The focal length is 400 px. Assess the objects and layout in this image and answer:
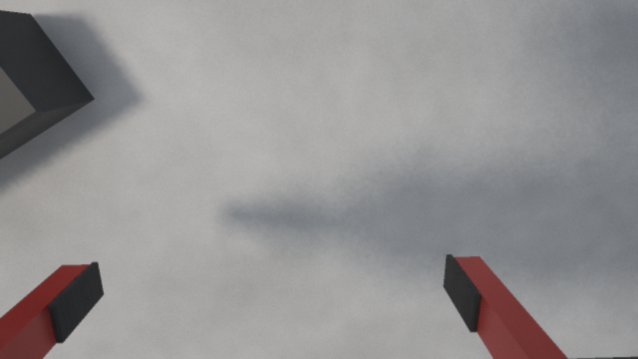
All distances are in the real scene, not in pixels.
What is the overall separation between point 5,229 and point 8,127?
2.76 inches

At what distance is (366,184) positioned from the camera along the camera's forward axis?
0.17 meters

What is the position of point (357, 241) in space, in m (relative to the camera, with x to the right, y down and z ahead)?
(0.017, 0.027, 0.178)

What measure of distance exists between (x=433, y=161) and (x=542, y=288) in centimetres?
8.5

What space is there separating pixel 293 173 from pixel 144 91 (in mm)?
66

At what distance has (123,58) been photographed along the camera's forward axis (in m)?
0.15

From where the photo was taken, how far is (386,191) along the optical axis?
0.17 meters

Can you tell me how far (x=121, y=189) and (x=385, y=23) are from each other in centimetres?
12.4

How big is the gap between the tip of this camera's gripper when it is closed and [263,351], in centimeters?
9.4

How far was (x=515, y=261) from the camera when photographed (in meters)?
0.18

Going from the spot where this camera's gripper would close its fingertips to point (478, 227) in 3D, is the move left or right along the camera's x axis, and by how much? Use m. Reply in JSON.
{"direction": "right", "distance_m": 0.084}

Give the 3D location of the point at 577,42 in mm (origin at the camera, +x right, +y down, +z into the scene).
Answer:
(99, -53, 155)

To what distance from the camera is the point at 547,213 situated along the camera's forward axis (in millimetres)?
177

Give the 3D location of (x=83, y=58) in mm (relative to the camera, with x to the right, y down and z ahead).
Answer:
(-87, -45, 149)

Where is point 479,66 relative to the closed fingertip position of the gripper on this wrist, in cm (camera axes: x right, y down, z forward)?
(7.5, -7.2, 3.7)

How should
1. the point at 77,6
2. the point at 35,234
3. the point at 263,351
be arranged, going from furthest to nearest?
the point at 263,351 > the point at 35,234 > the point at 77,6

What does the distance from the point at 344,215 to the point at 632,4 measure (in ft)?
0.45

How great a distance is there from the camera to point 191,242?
17.5 cm

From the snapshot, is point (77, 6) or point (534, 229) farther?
point (534, 229)

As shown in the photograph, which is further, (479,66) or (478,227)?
(478,227)

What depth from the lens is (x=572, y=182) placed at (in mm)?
173

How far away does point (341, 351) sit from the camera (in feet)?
0.64

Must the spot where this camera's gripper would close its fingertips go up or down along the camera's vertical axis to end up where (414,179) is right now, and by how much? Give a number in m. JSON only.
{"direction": "up", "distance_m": 0.028}

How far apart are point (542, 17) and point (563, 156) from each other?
0.06 meters

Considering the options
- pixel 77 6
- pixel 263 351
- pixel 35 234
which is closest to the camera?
pixel 77 6

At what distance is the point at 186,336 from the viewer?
0.19 meters

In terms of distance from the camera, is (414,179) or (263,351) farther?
(263,351)
